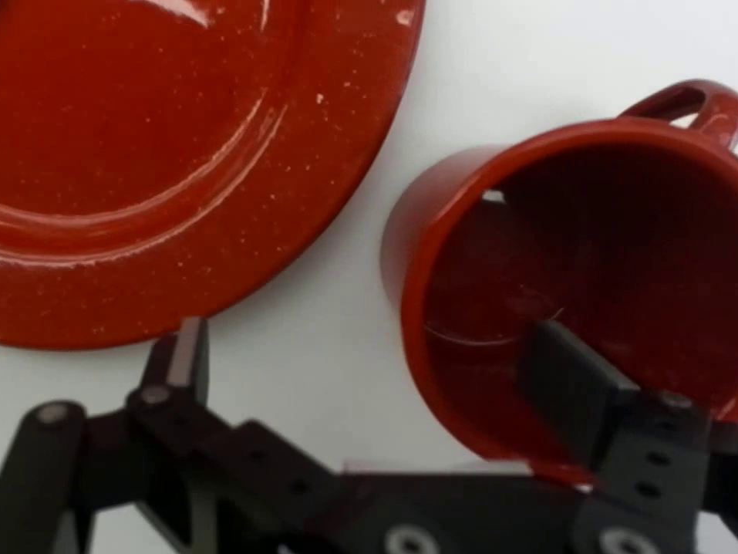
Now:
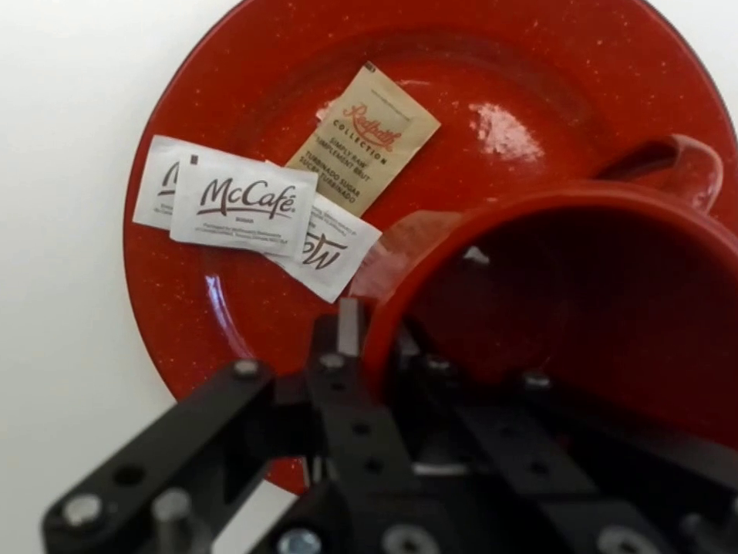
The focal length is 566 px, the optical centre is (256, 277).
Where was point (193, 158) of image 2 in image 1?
out of view
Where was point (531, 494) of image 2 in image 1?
on the gripper
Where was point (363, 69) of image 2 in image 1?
out of view
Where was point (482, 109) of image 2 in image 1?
out of view
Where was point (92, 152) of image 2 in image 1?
out of view
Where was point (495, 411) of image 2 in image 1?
on the gripper
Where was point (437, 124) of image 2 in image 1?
out of view
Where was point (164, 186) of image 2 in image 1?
out of view
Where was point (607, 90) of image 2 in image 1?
out of view
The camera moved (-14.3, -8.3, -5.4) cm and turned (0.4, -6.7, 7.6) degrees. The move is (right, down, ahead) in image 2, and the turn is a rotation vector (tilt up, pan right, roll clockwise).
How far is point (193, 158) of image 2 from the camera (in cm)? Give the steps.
Match in image 1: out of view, so can't triangulate
Depth ≈ 25.0 cm
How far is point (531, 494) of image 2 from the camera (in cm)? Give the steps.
Match in image 1: it moves with the camera, so can't triangulate
Depth ≈ 8.2 cm
